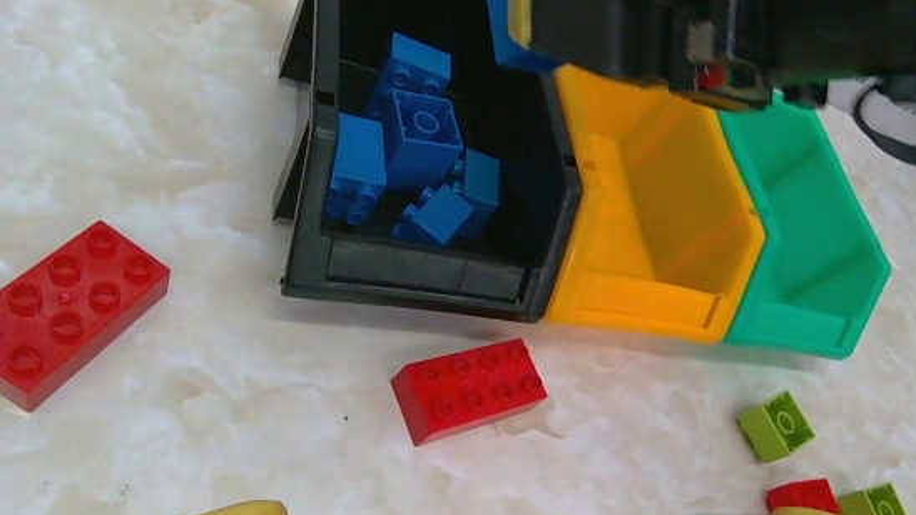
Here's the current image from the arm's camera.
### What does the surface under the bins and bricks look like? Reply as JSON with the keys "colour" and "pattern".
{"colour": "off-white", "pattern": "mottled, marble-like"}

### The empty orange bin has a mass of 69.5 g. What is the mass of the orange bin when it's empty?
The empty orange bin has a mass of 69.5 g.

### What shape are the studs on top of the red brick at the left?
The studs are round, like short cylinders.

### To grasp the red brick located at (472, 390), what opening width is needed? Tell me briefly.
Something like 33 mm.

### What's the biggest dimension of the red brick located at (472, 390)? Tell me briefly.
around 66 mm

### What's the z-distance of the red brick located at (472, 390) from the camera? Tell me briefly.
288 mm or so.

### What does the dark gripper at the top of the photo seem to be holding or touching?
A blue block

